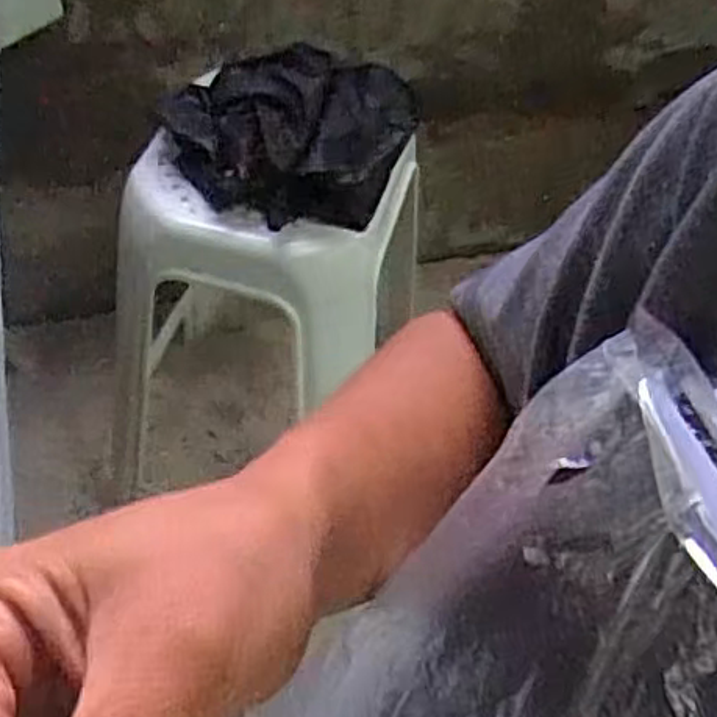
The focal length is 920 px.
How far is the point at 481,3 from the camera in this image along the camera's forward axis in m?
1.469

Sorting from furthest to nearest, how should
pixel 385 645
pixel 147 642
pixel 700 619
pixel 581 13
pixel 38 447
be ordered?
pixel 581 13, pixel 38 447, pixel 385 645, pixel 700 619, pixel 147 642

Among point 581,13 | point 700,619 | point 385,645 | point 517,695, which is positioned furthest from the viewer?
point 581,13

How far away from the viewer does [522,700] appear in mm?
232

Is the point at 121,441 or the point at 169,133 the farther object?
the point at 121,441

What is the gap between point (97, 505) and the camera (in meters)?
1.346

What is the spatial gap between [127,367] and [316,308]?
1.904ft

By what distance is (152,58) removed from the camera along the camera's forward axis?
4.649 feet

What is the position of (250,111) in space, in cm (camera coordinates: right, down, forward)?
(-10.3, -23.6, 85.1)

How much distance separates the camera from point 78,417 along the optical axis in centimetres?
138.8

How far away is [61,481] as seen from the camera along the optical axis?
1.355 meters

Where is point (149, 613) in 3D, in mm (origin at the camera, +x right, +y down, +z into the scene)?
(-40, 48, 177)

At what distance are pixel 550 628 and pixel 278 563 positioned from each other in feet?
0.230

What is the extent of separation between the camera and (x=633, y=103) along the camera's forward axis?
1.652 metres

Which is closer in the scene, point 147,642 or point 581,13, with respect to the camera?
point 147,642

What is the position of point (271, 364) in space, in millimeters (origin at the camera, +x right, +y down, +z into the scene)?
(-144, 8, 1497)

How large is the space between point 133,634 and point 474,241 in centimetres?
150.8

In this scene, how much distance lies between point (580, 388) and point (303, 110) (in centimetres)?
68.2

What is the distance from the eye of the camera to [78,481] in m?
1.367

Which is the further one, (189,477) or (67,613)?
(189,477)

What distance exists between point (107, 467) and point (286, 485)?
122.4cm

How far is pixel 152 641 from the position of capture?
0.172 metres

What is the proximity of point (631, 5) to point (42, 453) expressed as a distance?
122.5 cm
